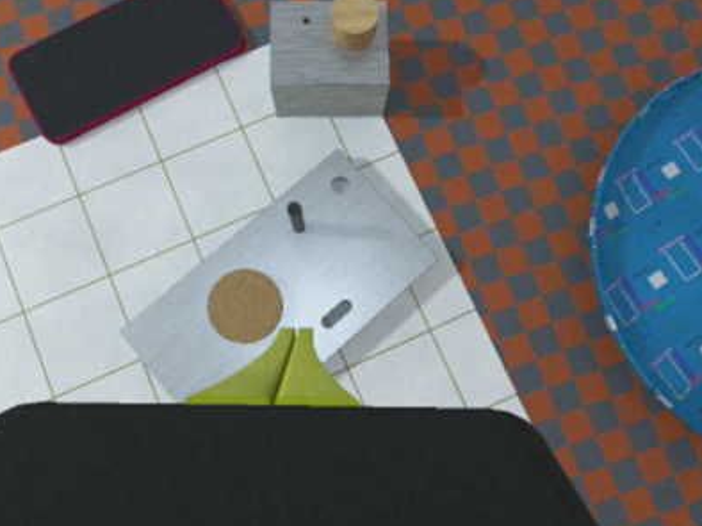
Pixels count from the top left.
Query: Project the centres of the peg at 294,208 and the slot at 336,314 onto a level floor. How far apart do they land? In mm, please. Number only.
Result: 57
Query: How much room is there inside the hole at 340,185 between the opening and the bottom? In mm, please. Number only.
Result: 7
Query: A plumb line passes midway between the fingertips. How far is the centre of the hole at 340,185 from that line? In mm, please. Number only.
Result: 95
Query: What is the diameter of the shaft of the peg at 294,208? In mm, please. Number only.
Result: 8
